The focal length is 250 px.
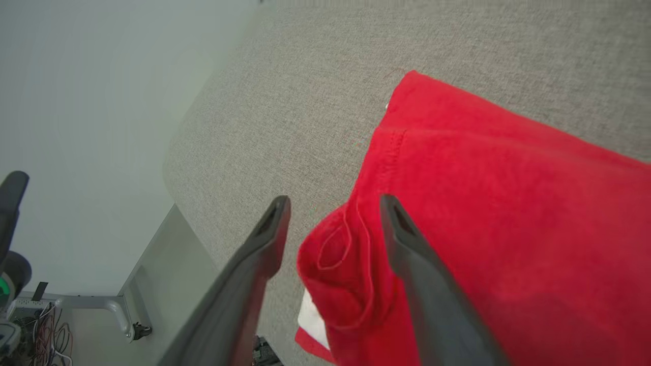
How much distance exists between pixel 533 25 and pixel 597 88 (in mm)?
54

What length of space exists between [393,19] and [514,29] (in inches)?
3.57

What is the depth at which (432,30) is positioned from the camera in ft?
0.584

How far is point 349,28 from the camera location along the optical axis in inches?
8.91

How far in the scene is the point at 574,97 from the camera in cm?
11.3

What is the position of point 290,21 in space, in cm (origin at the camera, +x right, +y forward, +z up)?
(-4.0, 29.0, 18.6)

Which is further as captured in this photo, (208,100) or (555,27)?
(208,100)

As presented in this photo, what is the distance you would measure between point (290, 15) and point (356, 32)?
4.76 inches

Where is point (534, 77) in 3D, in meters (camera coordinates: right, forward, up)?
(0.109, 0.126, 0.053)

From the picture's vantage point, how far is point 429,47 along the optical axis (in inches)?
6.89

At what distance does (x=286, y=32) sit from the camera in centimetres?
28.7

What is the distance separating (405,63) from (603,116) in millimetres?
116

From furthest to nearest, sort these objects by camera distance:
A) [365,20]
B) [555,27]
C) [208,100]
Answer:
[208,100], [365,20], [555,27]

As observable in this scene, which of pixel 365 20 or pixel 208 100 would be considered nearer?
pixel 365 20

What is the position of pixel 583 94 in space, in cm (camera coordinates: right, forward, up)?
(12.1, 11.1, 4.0)

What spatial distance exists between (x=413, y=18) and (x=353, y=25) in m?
0.056

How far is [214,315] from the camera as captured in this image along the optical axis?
61 mm

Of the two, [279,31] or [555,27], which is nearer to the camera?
[555,27]

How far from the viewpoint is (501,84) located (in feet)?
0.446

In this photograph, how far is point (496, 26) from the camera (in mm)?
152

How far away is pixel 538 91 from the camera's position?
0.122 metres

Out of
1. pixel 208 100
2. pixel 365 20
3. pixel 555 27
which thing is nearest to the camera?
pixel 555 27
